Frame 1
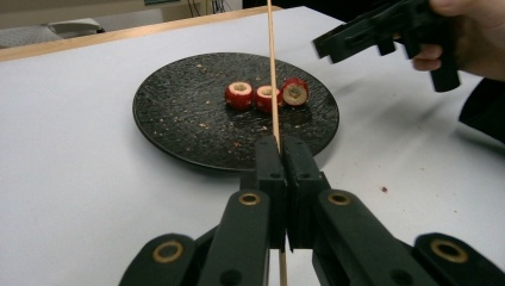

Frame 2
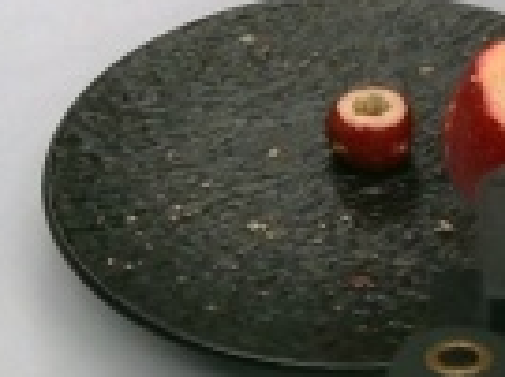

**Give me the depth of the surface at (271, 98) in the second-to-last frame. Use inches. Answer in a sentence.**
The surface at (271, 98) in the second-to-last frame sits 10.4 in from the camera.

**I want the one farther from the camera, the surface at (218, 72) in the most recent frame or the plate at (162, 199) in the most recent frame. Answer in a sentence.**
Comparing how far the surface at (218, 72) in the most recent frame and the plate at (162, 199) in the most recent frame are from the camera, the farther is the surface at (218, 72) in the most recent frame.

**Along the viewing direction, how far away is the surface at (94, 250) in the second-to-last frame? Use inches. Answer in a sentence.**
The photo places the surface at (94, 250) in the second-to-last frame at a depth of 6.6 in.

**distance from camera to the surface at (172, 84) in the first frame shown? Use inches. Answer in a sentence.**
Along the camera's viewing axis, the surface at (172, 84) in the first frame shown is 11.3 in out.

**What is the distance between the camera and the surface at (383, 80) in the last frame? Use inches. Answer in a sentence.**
Measured from the camera, the surface at (383, 80) in the last frame is 13.0 in away.

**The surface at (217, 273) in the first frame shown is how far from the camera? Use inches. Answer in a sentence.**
The estimated depth of the surface at (217, 273) in the first frame shown from the camera is 1.9 in.

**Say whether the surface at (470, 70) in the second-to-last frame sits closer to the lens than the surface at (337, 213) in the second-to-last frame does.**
No

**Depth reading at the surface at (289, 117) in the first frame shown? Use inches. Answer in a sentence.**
The photo places the surface at (289, 117) in the first frame shown at a depth of 10.7 in.

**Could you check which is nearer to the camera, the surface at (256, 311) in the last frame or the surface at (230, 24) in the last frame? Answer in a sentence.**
The surface at (256, 311) in the last frame and the surface at (230, 24) in the last frame differ in depth, and the closer of them is the surface at (256, 311) in the last frame.

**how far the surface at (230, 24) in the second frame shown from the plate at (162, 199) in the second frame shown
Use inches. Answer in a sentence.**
distance from the surface at (230, 24) in the second frame shown to the plate at (162, 199) in the second frame shown is roughly 4.1 in

